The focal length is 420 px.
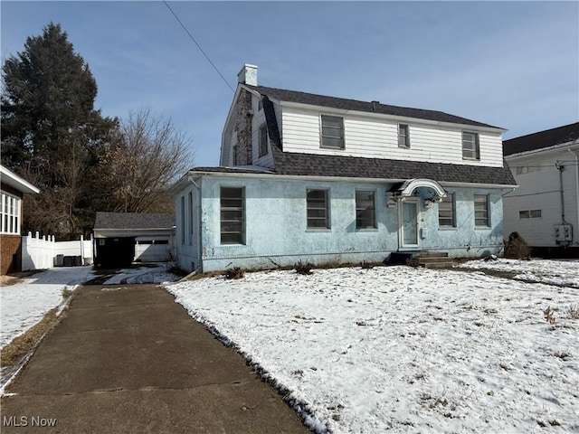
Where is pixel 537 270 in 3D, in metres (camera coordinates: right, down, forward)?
(7.37, 1.60, 12.31)

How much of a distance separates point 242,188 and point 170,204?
26087 millimetres

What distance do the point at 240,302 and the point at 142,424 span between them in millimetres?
5145

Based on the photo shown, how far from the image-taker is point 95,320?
7730 mm

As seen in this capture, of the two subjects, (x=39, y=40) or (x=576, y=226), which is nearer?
(x=576, y=226)

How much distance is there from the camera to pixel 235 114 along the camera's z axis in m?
18.7

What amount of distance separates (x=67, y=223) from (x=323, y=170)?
86.1 feet

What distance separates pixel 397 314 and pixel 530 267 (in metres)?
8.80

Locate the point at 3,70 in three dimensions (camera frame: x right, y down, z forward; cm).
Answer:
(-2414, -1240, 3500)

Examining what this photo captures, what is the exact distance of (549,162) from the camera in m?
19.9

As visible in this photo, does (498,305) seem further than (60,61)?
No

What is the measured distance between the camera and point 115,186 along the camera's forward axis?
34906 mm

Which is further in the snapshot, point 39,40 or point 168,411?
point 39,40

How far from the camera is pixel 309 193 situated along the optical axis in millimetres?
14430

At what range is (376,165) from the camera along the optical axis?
15484 mm

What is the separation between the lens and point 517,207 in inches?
850

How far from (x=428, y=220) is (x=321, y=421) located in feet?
45.6

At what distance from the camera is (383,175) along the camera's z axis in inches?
599

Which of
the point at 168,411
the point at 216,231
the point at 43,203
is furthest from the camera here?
the point at 43,203

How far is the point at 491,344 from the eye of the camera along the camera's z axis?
501cm

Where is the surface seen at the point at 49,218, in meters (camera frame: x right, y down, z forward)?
(-17.92, 0.10, 30.97)

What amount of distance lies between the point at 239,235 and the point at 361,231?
4497 mm

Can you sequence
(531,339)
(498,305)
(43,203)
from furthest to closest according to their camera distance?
1. (43,203)
2. (498,305)
3. (531,339)
